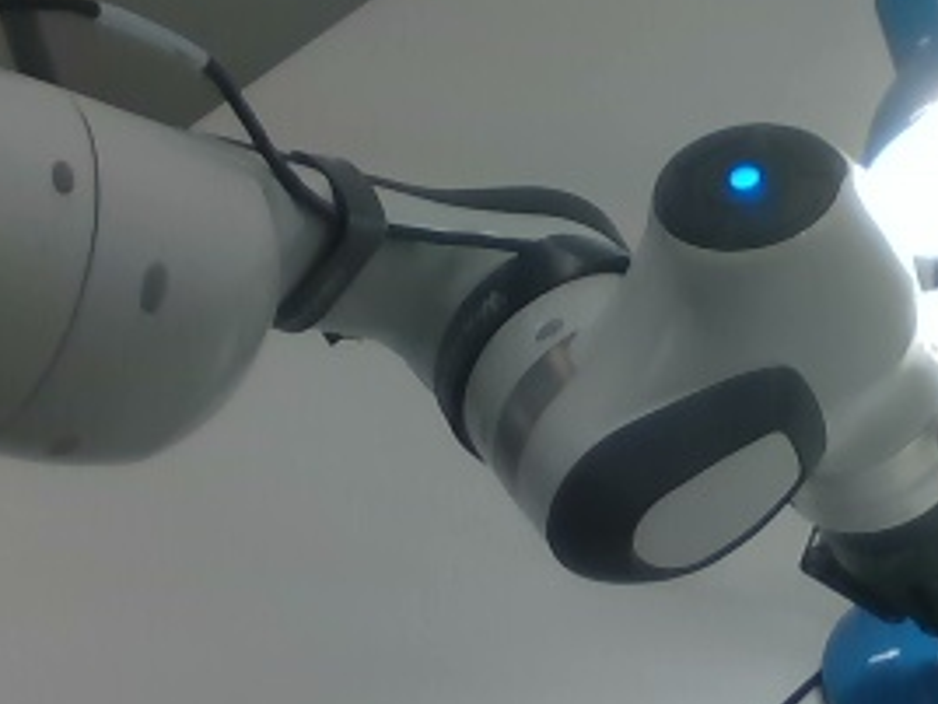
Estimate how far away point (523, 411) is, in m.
0.783
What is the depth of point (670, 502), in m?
0.767
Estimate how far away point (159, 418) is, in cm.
62.4
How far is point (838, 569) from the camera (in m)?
0.989
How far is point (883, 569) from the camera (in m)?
0.912
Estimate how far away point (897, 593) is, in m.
0.975
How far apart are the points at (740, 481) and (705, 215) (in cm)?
9.9
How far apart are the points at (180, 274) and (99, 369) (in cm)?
3.5
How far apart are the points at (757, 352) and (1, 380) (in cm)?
27.6
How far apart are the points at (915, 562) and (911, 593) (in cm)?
7.1
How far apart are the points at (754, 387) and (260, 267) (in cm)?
20.2
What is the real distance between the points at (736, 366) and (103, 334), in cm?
24.6
